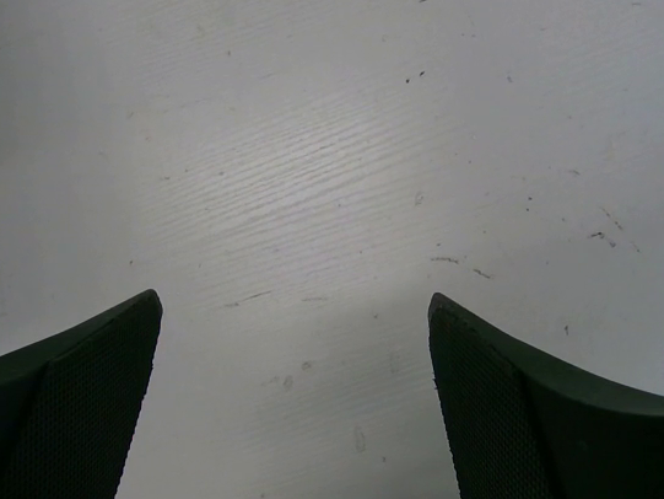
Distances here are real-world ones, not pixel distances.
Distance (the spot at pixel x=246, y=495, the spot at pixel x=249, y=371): 0.074 m
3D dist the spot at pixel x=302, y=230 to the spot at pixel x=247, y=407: 0.113 m
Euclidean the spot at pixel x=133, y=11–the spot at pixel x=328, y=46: 0.141 m
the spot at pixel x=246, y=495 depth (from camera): 0.286 m
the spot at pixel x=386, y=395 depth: 0.281 m
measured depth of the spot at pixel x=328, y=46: 0.303 m
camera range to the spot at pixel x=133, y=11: 0.323 m
